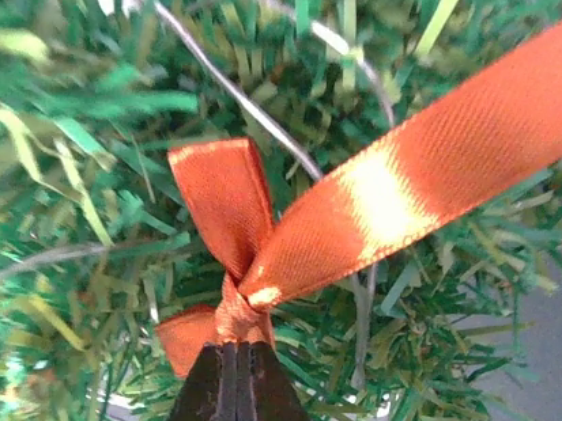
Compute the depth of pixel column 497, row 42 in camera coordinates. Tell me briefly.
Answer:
In camera coordinates, pixel column 497, row 42 has a depth of 8.5 centimetres.
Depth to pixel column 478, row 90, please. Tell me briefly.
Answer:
Relative to the camera, pixel column 478, row 90 sits at a depth of 6.5 centimetres.
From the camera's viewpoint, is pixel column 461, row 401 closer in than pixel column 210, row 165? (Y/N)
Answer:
N
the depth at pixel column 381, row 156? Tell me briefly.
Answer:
From where the picture was taken, pixel column 381, row 156 is about 7.0 centimetres away.
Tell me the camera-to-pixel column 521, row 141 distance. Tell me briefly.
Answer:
From the viewpoint of this photo, pixel column 521, row 141 is 6.4 centimetres away.
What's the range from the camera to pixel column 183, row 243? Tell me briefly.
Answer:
Pixel column 183, row 243 sits 10.0 centimetres from the camera.
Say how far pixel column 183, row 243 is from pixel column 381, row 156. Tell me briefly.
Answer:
As the crow flies, pixel column 183, row 243 to pixel column 381, row 156 is 4.6 centimetres.
